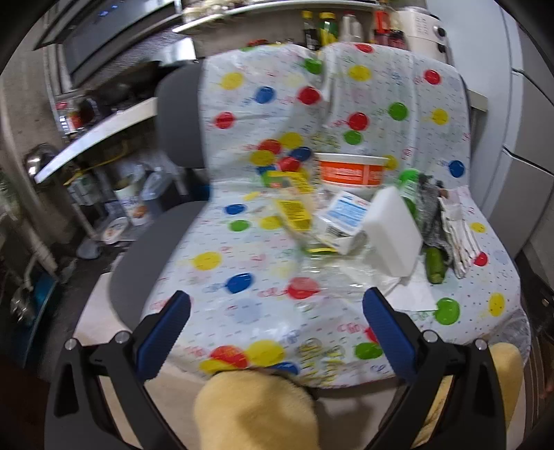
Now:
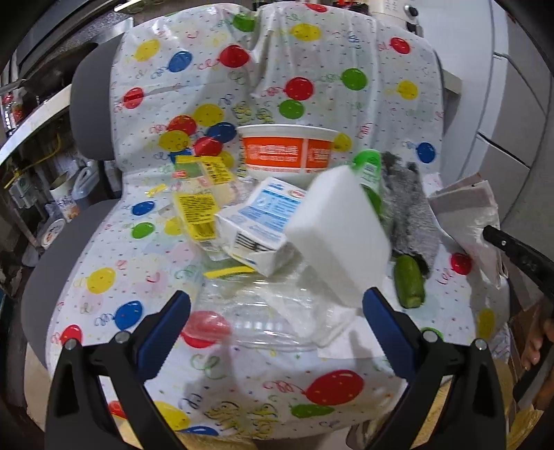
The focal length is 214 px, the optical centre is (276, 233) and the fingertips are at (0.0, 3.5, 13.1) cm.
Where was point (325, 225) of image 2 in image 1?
[386, 221]
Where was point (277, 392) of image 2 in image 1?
[347, 334]
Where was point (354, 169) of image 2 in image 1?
[400, 185]
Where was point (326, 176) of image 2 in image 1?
[383, 191]
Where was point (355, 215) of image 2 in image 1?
[399, 216]
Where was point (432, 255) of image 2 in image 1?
[451, 247]
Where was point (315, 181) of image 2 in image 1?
[376, 195]
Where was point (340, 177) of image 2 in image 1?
[391, 194]
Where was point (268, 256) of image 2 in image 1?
[348, 240]
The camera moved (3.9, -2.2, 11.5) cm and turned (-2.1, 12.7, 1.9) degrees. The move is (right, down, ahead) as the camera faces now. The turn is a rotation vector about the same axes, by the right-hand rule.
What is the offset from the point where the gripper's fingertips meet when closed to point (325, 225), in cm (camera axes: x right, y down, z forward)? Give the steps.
In image 1: (386, 221)
Lens distortion: too large to triangulate
Estimated depth ≈ 12.9 cm
Right of the camera = (x - centre x) * depth / focal length = (325 - 276) * 12.9 / 214 = 3.0 cm
Down from the camera = (y - centre y) * depth / focal length = (225 - 233) * 12.9 / 214 = -0.5 cm
Offset = (right, down, depth) - fingertips = (3.0, -0.5, 12.9) - (0.0, 3.5, 13.1) = (3.0, -4.0, -0.2) cm
Between the fingers? no
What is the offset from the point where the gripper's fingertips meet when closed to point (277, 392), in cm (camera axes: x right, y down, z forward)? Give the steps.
In image 1: (347, 334)
Lens distortion: too large to triangulate
Estimated depth ≈ 14.3 cm
Right of the camera ≈ 0.1 cm
Down from the camera ≈ 13.4 cm
Offset = (right, down, depth) - fingertips = (0.1, 13.4, 14.3) - (0.0, 3.5, 13.1) = (0.1, 9.9, 1.2) cm
Between the fingers? no
